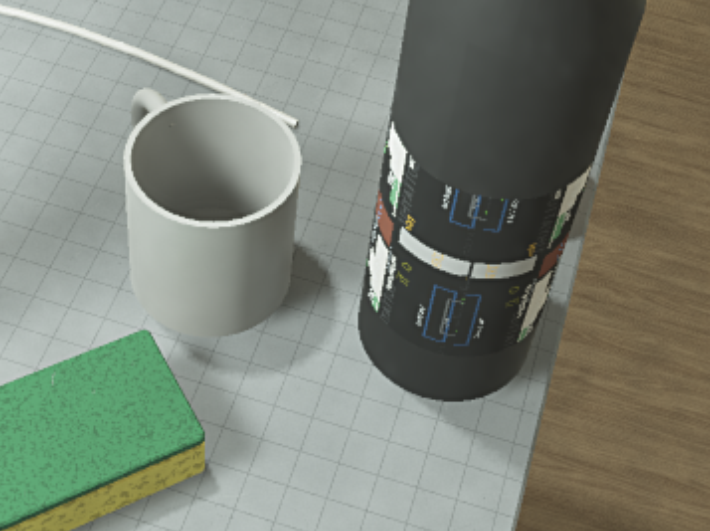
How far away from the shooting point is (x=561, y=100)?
50.7 centimetres

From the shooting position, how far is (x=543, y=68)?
49.2 centimetres

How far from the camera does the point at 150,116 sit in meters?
0.650

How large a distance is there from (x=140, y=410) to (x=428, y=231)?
0.154 m

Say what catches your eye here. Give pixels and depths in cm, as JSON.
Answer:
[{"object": "sponge", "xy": [74, 442], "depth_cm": 60.7}, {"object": "mug", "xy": [209, 181], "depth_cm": 71.0}, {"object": "bottle", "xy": [500, 102], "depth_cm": 50.8}]

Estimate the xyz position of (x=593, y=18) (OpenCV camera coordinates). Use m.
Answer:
(0.085, -0.087, 0.487)

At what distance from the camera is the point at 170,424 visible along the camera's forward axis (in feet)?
2.022

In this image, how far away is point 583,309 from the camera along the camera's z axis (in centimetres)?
172.7

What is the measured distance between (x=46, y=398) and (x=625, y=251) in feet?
4.165

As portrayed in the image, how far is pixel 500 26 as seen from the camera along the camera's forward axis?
0.486 metres

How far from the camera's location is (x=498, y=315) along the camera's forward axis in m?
0.619

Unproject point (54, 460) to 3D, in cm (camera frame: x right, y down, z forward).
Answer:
(-12.9, 8.4, 60.1)

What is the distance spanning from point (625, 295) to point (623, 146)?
0.836ft

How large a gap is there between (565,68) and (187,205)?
0.284 meters

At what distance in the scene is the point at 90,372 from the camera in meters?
0.628
